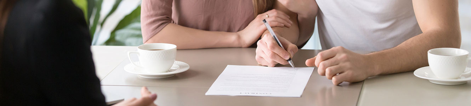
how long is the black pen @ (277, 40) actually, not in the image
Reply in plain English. End to end, the black pen @ (277, 40) spans about 14 centimetres.
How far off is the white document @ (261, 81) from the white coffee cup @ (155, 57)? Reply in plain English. The vector from the white coffee cup @ (155, 57) to the white document @ (261, 81) has a length of 24 centimetres.
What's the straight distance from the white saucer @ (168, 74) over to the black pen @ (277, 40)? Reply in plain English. The actual distance between the white saucer @ (168, 74) and the black pen @ (277, 40) is close to 28 centimetres.
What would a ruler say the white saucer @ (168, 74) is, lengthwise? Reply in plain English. The longest side of the white saucer @ (168, 74) is approximately 15 centimetres.
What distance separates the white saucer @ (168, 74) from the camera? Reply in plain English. The distance between the lens and the white saucer @ (168, 74) is 143 centimetres.
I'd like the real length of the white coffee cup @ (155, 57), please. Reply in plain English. The longest visible dimension of the white coffee cup @ (155, 57) is 10 centimetres.
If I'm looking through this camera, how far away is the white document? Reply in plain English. The range from the camera to the white document is 139 centimetres.
